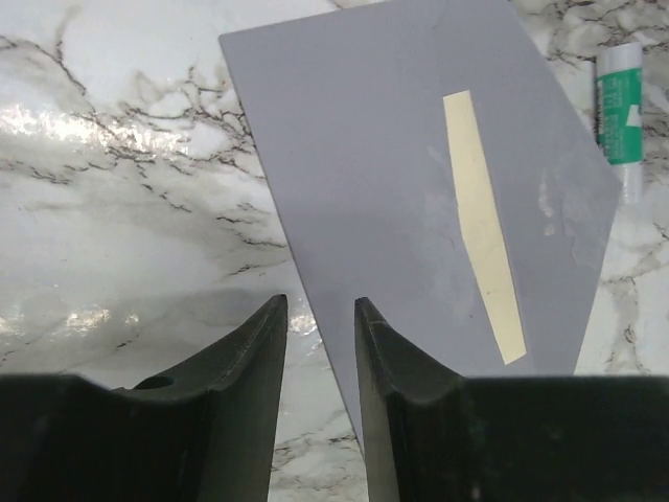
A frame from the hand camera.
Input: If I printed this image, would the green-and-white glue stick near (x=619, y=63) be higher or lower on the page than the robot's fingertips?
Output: Higher
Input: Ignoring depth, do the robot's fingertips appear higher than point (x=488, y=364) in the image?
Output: Yes
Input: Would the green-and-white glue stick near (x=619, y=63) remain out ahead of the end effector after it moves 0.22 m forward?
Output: No
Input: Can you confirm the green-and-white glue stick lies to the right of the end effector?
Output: Yes
